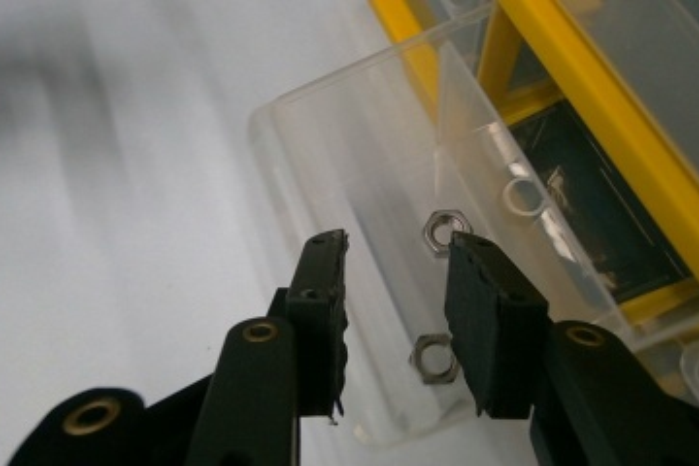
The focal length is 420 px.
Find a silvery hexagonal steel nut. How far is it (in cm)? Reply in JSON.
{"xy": [433, 377], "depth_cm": 17.9}
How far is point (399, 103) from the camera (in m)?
0.179
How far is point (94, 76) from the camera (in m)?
0.305
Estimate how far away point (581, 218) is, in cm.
22.1
